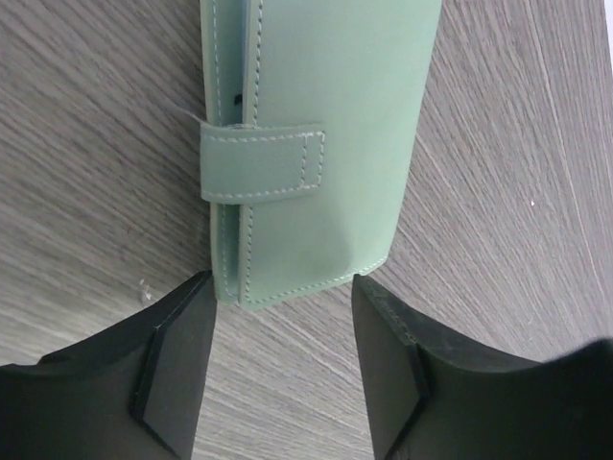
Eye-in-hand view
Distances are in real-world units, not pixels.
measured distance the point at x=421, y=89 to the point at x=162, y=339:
11.6cm
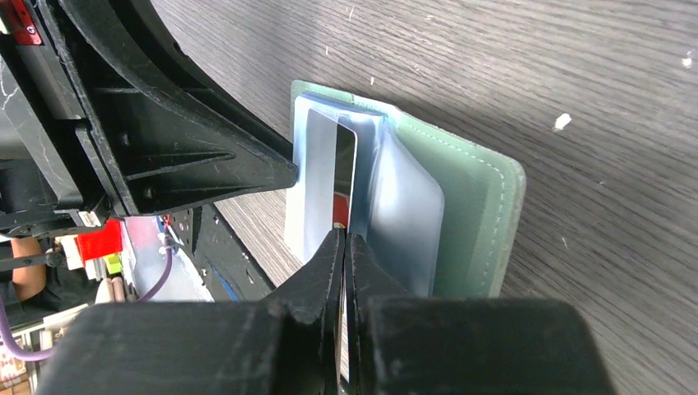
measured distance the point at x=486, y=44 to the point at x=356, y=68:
6.3cm
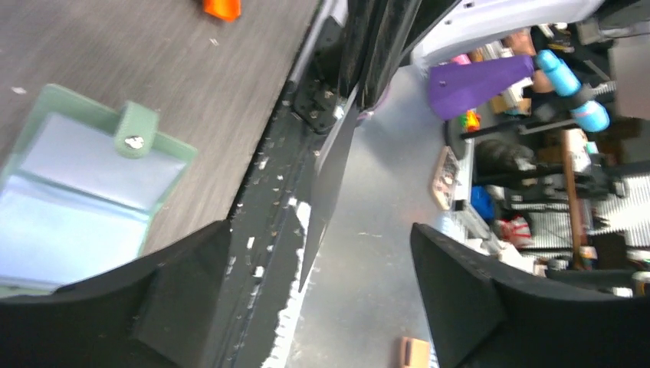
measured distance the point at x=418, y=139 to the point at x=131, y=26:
54.2cm
